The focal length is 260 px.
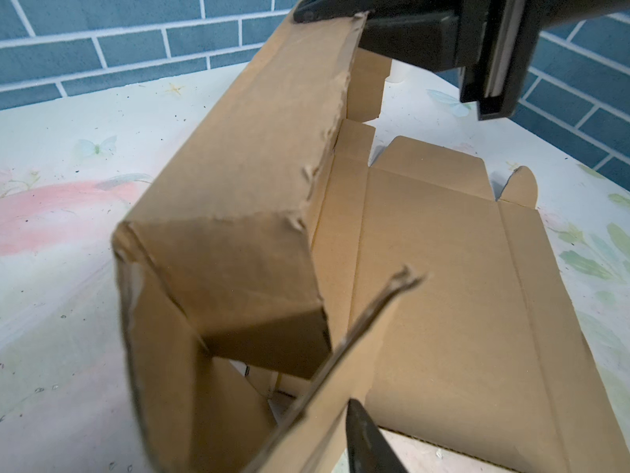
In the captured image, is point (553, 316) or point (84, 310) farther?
point (553, 316)

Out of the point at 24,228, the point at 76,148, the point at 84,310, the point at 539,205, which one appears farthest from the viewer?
the point at 539,205

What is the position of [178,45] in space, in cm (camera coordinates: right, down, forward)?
(-21.5, -27.9, 41.1)

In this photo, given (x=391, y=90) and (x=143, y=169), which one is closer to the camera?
(x=143, y=169)

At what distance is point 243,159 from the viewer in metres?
0.067

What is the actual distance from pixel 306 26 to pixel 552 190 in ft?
1.391

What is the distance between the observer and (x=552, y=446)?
18.6 centimetres

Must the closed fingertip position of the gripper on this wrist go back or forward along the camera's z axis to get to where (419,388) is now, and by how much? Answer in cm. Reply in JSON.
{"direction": "forward", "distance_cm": 9.8}

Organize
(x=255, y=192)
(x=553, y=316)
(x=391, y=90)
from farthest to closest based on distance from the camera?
(x=391, y=90), (x=553, y=316), (x=255, y=192)

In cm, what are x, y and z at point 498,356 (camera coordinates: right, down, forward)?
(14.1, 8.8, 21.6)

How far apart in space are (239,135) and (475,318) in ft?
0.782

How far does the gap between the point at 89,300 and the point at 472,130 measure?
544 millimetres

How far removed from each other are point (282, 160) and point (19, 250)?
0.277m

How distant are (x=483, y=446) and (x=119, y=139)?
42.7 cm

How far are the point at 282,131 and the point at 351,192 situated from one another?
231mm

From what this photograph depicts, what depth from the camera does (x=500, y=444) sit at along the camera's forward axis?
0.180 meters

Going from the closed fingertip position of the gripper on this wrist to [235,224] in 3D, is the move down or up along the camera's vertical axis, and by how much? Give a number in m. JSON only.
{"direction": "up", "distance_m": 0.058}

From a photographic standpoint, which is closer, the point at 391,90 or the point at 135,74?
the point at 135,74

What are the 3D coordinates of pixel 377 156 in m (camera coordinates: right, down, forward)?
(0.080, -0.097, 0.365)

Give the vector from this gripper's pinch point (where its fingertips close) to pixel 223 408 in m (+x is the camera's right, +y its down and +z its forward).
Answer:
(-0.022, -0.001, -0.006)

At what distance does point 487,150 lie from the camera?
43.3cm

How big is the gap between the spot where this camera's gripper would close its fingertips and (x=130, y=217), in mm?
77

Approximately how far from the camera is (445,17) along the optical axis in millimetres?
110

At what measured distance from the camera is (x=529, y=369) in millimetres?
215

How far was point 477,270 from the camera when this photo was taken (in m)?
0.264

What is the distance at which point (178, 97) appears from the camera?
0.363 metres

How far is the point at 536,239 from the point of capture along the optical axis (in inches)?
12.18
